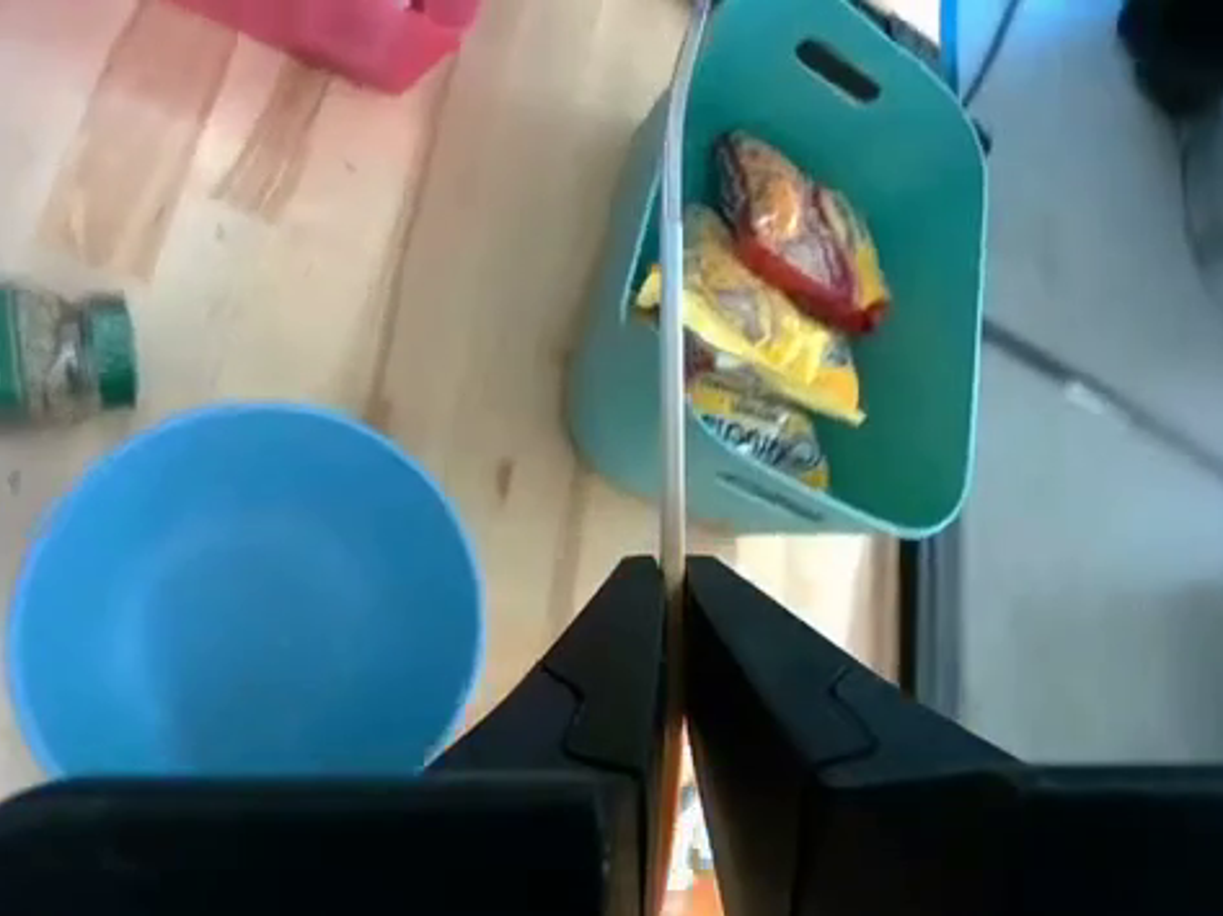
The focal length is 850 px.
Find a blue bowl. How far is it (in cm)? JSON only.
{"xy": [244, 637], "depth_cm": 33.0}
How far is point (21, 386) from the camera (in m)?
0.28
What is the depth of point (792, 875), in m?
0.07
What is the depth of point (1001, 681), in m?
1.88
